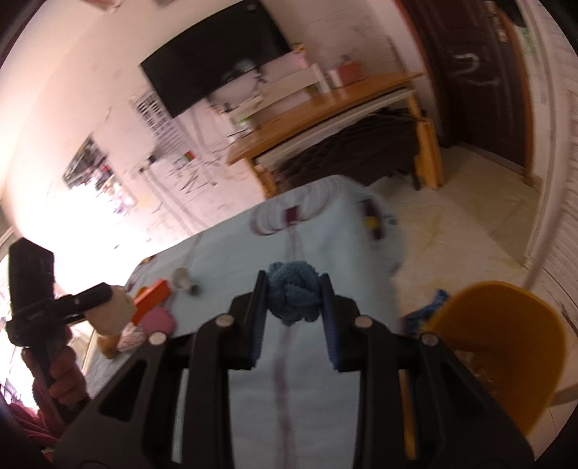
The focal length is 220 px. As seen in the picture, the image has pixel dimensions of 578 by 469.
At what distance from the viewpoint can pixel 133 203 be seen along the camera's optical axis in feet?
5.06

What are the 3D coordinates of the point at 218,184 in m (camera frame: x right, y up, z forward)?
(-0.566, 0.330, 1.605)

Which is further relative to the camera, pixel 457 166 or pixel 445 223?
pixel 457 166

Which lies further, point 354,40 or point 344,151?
point 354,40

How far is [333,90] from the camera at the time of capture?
4.327 ft

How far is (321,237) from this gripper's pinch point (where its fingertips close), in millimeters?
123

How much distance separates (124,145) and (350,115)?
1.63m

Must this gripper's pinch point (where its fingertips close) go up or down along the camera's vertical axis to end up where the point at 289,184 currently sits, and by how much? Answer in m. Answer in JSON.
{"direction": "up", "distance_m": 0.249}

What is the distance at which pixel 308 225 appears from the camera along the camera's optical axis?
0.27 metres

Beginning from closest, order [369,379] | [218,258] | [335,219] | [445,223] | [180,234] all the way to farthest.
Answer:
[369,379]
[335,219]
[218,258]
[445,223]
[180,234]

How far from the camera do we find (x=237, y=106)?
4.167ft

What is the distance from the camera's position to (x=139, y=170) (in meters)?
1.41

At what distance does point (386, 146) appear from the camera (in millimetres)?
1037

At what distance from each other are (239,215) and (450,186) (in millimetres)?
1371

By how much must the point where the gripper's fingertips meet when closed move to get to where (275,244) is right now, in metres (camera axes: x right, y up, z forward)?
(-0.023, 0.016, 0.148)

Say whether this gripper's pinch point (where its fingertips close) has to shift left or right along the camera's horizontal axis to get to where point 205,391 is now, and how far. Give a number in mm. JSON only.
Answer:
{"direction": "left", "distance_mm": 25}

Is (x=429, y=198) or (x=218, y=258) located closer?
(x=218, y=258)

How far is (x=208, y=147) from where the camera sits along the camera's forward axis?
1.46 m

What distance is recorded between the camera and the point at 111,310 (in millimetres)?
150

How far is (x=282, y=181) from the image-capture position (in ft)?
3.77

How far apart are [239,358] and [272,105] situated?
1.61 m

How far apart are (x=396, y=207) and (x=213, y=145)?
131.1cm

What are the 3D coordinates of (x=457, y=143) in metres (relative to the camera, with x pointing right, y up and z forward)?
(1.378, 0.708, 1.386)

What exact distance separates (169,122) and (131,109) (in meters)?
0.37

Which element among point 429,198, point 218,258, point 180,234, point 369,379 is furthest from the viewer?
point 180,234

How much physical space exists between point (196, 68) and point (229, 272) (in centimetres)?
150.1

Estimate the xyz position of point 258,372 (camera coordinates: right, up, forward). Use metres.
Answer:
(-0.028, -0.117, 0.152)
